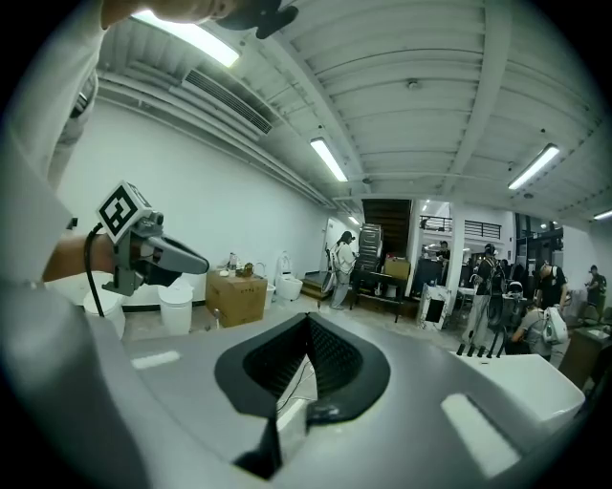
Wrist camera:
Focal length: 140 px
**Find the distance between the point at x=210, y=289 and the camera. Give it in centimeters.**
175.4

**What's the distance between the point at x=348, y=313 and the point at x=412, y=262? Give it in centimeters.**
181.0

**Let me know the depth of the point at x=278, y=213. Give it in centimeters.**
307.6

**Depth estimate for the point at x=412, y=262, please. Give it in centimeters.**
276.2

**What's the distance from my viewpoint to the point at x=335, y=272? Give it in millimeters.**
2723

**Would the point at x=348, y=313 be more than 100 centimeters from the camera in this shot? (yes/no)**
yes

